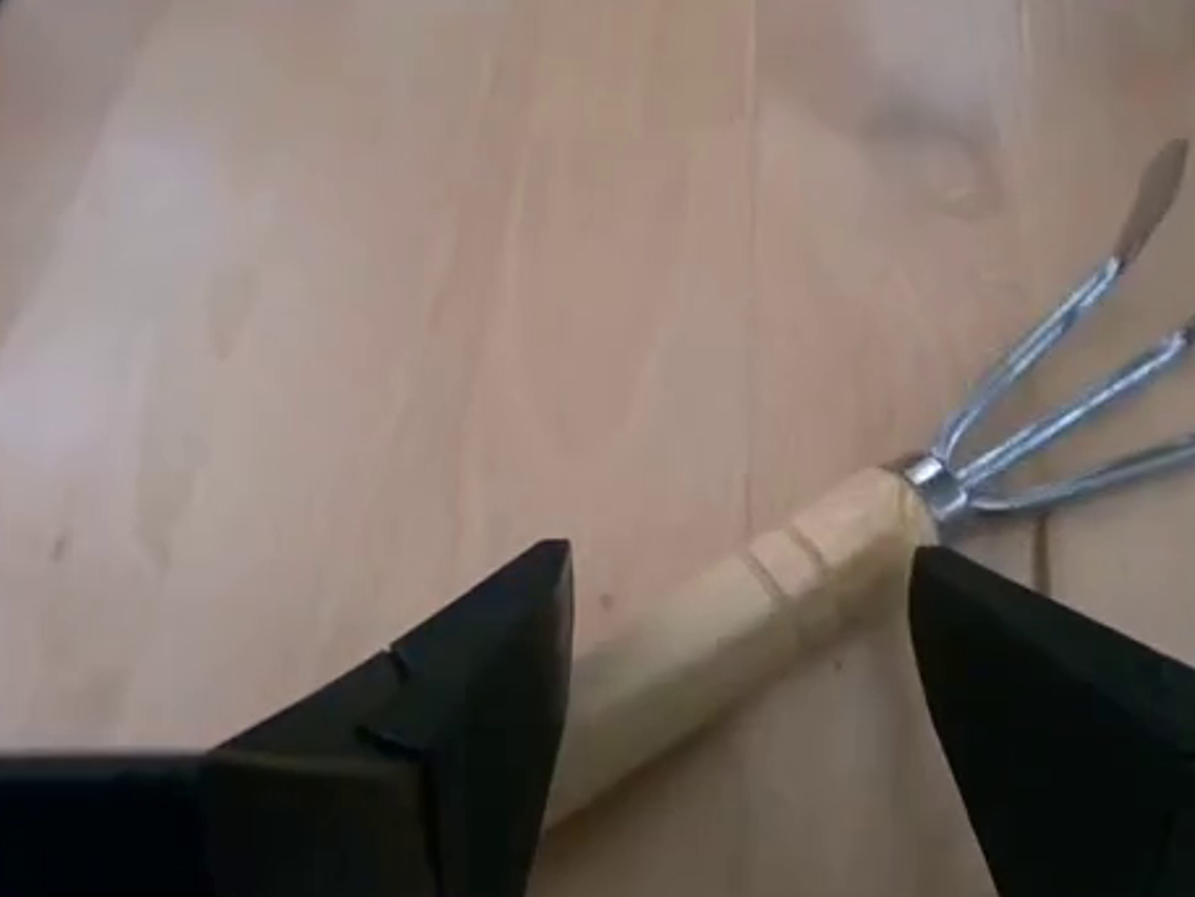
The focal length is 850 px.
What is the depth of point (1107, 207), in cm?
14.7
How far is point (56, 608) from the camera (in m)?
0.135
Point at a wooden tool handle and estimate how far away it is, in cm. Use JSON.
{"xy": [775, 600], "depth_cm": 11.1}
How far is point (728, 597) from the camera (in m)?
0.111
